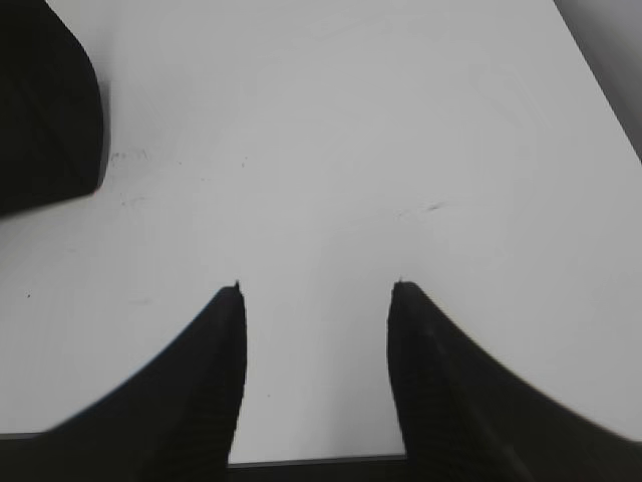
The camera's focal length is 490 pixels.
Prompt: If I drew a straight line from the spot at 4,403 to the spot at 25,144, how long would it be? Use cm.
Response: about 18 cm

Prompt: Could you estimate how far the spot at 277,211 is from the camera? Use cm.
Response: about 40 cm

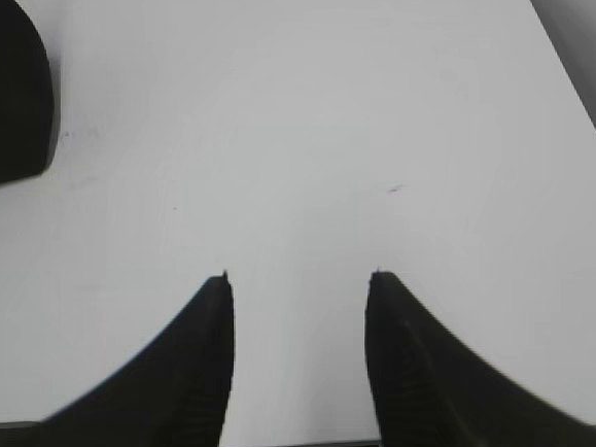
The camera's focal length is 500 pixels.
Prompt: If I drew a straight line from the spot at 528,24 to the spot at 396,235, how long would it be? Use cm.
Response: about 27 cm

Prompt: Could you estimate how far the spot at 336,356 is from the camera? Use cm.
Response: about 32 cm

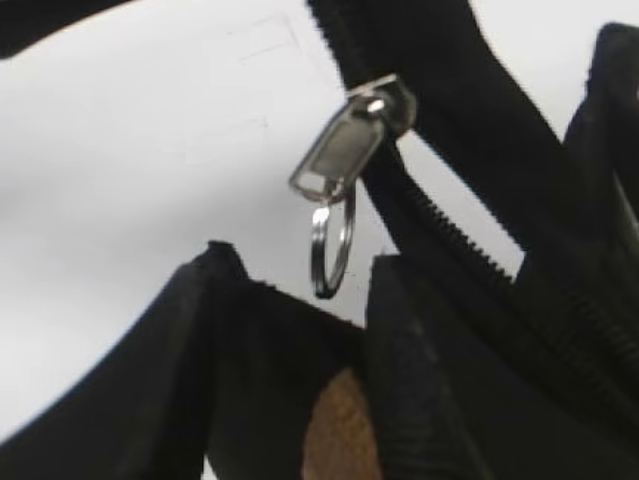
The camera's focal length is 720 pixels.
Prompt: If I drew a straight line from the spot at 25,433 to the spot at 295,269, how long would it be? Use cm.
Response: about 26 cm

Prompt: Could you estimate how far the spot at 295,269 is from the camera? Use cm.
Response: about 34 cm

